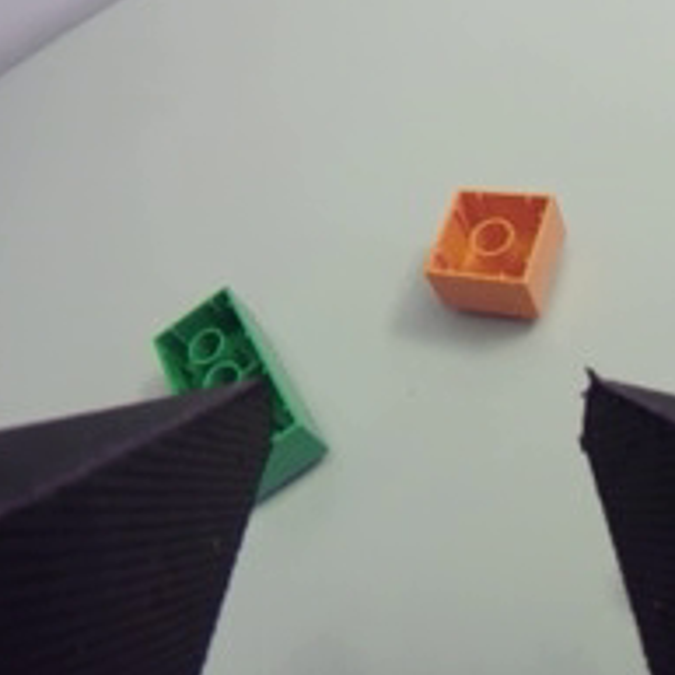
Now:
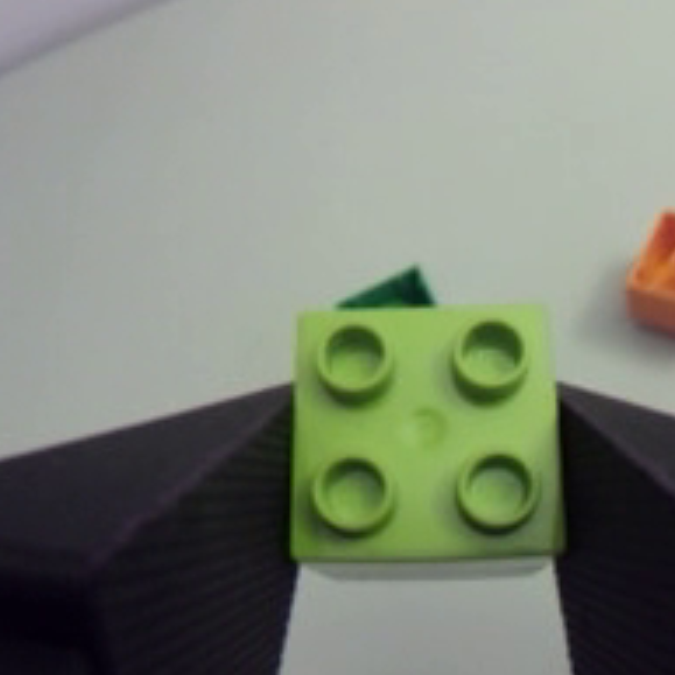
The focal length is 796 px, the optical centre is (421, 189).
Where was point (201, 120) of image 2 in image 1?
[41, 180]
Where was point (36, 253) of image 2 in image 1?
out of view
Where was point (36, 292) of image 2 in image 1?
out of view
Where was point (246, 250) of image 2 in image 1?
[85, 299]
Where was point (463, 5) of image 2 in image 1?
[275, 23]
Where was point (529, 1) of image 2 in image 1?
[337, 8]
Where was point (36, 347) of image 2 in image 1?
out of view
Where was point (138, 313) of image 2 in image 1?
out of view
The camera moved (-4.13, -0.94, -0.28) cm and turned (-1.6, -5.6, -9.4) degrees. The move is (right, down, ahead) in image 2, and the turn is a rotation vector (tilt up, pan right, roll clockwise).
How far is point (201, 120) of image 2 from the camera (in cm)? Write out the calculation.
In image 1: (41, 180)
Lens distortion: too large to triangulate
Depth ≈ 40.2 cm
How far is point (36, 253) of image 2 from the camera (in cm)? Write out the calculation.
In image 1: out of view, so can't triangulate
Depth ≈ 37.3 cm
